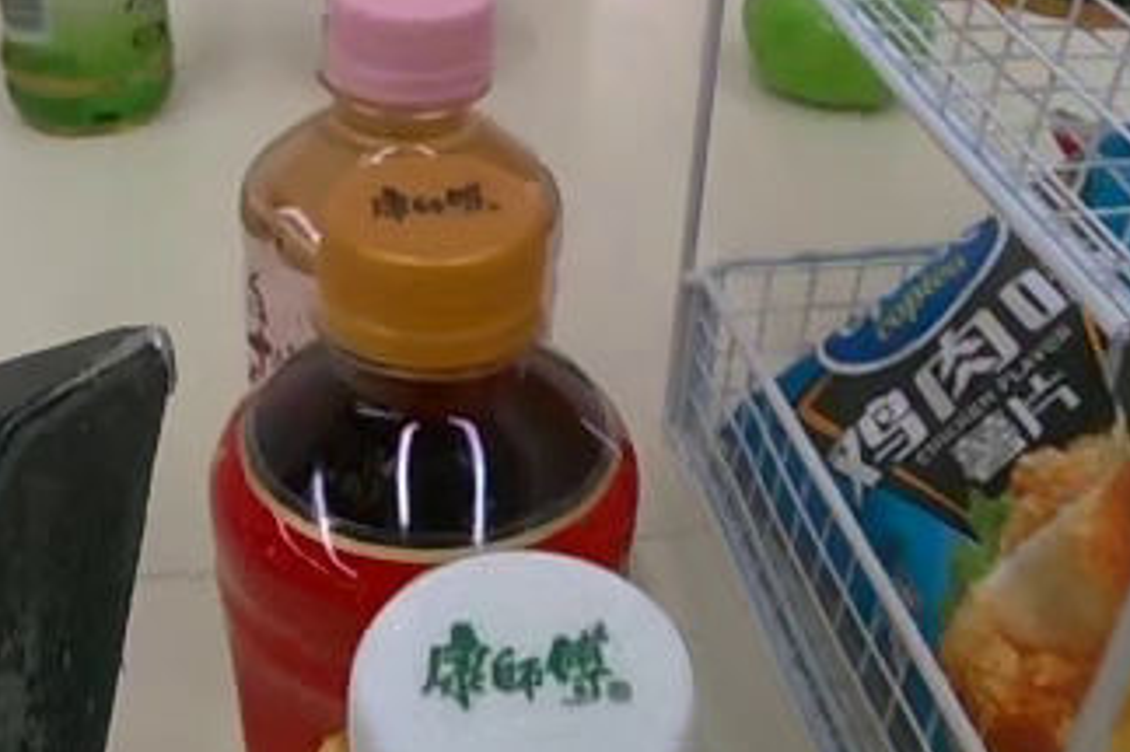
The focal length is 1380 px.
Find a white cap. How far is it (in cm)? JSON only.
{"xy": [519, 701], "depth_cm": 11.4}
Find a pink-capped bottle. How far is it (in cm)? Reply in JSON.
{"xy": [404, 19], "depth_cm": 22.8}
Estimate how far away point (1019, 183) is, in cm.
20.0
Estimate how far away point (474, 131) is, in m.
0.247
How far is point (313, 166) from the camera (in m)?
0.246
